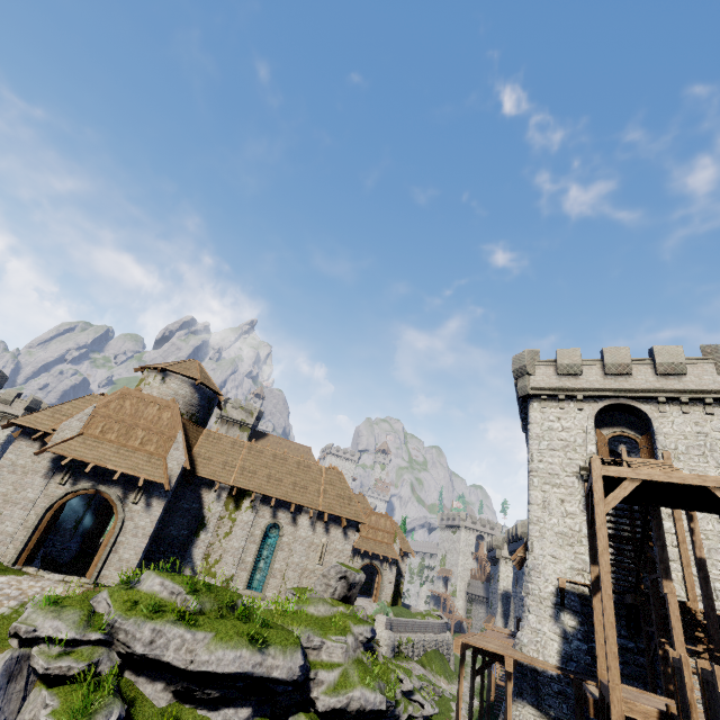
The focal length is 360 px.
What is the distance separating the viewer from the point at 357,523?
81.9ft

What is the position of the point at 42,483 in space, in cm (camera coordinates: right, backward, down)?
(-1550, -1756, 601)

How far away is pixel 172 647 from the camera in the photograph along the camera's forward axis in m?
12.1

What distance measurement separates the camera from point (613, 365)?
21.9 m

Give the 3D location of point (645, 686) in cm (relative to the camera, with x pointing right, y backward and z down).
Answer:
(1206, -1522, 1382)

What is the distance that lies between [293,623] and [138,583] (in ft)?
22.6

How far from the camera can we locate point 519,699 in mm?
16031

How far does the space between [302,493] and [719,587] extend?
21676 mm

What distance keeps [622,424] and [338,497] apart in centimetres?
1883

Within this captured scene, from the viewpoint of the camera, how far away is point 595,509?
11.1 m

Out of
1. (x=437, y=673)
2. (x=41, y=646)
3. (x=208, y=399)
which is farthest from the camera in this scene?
(x=437, y=673)

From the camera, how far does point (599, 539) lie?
10680mm

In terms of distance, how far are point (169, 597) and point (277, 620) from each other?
16.1 feet

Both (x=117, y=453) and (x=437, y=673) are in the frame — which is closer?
(x=117, y=453)

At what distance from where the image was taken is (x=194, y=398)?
82.1 ft

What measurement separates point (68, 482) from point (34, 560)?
11.8 feet

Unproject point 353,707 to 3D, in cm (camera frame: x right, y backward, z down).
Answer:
(-26, -1533, 1478)

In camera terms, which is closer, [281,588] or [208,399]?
[281,588]

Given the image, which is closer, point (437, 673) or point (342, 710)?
point (342, 710)

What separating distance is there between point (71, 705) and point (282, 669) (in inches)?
254

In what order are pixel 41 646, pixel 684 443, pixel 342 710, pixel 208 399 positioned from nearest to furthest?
pixel 41 646
pixel 342 710
pixel 684 443
pixel 208 399

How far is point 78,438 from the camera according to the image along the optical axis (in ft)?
61.2

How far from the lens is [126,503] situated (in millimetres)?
18453
